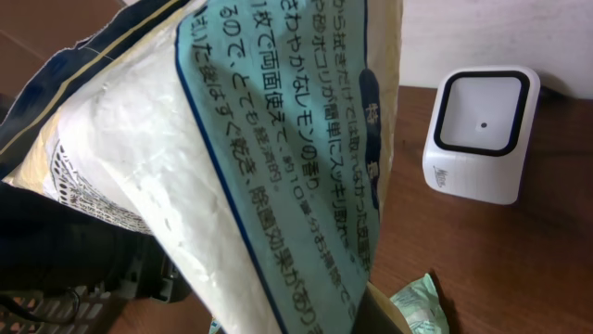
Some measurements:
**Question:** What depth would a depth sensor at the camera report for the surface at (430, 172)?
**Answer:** Roughly 33.1 centimetres

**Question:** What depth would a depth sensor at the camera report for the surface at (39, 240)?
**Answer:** Roughly 20.6 centimetres

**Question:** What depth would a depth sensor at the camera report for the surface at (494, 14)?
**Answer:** Roughly 29.5 centimetres

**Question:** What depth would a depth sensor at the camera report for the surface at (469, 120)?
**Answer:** Roughly 30.2 centimetres

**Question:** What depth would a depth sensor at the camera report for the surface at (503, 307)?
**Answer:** Roughly 27.4 centimetres

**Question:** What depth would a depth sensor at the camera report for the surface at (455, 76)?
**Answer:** Roughly 31.8 centimetres

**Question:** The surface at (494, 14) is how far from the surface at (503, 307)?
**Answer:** Roughly 28.1 centimetres

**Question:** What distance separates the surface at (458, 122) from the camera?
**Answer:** Roughly 30.8 centimetres

